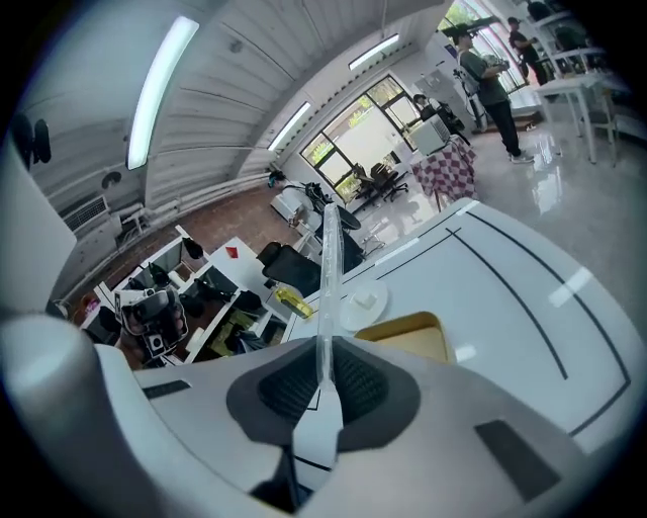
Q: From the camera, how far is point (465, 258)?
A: 26 cm
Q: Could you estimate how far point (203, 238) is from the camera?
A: 212 cm
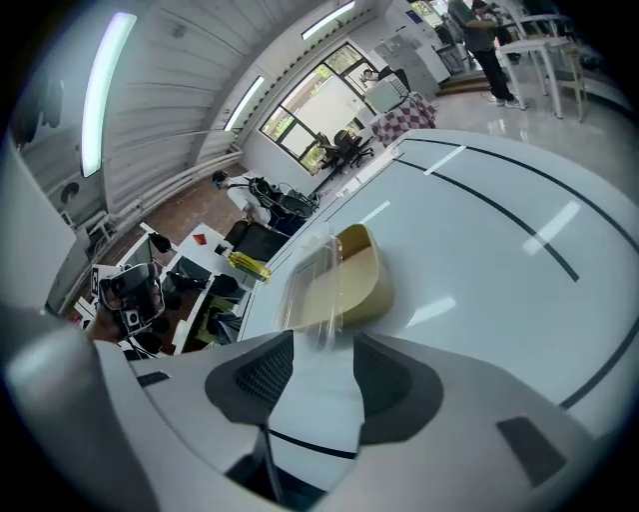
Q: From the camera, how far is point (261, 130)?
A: 360 cm
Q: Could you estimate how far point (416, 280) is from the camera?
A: 14 cm
